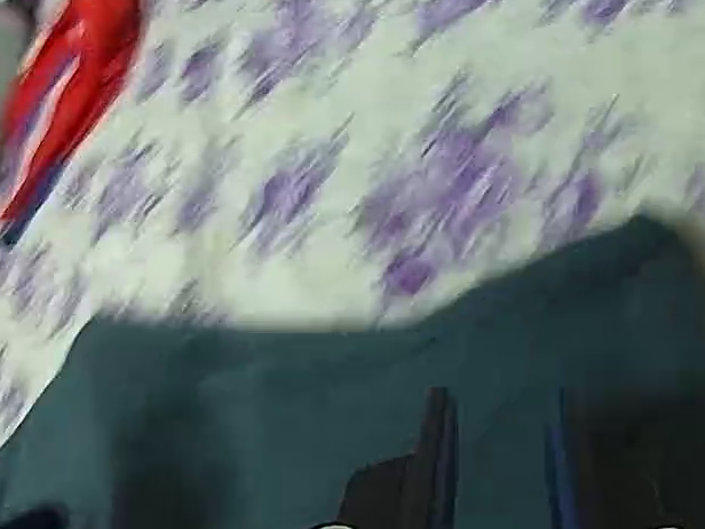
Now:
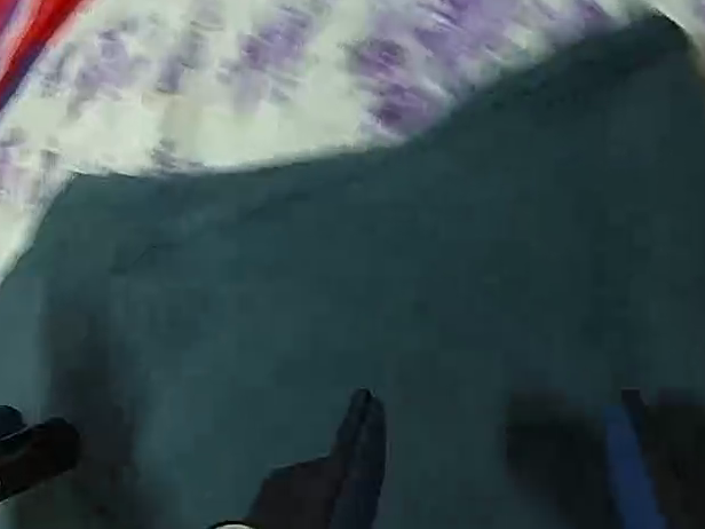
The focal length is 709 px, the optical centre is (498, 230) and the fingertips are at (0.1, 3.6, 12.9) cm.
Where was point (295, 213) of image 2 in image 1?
[319, 384]
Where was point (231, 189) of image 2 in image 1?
[257, 352]
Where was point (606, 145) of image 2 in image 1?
[606, 344]
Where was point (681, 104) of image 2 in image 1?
[677, 307]
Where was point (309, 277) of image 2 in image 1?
[330, 450]
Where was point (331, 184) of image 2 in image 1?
[351, 360]
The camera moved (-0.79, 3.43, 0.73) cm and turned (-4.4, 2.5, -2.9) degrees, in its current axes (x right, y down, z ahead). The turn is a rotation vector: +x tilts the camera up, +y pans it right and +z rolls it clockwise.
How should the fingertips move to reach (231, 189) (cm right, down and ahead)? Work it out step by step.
Same point in image 1: (257, 352)
Lens distortion: too large to triangulate
Depth by eye ≈ 23.0 cm
Right of the camera ≈ -9.1 cm
Down from the camera ≈ -1.4 cm
Offset = (right, down, depth) - fingertips = (-9.1, -1.4, 23.0) - (0.1, 3.6, 12.9) = (-9.2, -5.0, 10.1) cm
Between the fingers? no
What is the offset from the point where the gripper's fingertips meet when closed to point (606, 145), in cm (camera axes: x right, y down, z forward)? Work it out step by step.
Same point in image 1: (606, 344)
Lens distortion: small
Without the rotation = (606, 344) rotated by (4.4, -2.5, 2.9) degrees = (569, 293)
Parallax in y = 293 - 145 = 148 px
Pixels from centre = 293 - 230 = 63 px
Depth = (focal length × move down - pixels from centre × move ahead) / parallax = (709 × 3.43 - 63 × 0.73) / 148 = (2431.87 - 45.99) / 148 = 2385.88 / 148 = 16.1 cm
Right of the camera = (x - centre x) × depth / focal length = (606 - 498) × 16.1 / 709 = 2.5 cm
Down from the camera = (y - centre y) × depth / focal length = (145 - 230) × 16.1 / 709 = -1.9 cm
Offset = (right, down, depth) - fingertips = (2.5, -1.9, 16.1) - (0.1, 3.6, 12.9) = (2.4, -5.5, 3.2) cm
Between the fingers? no
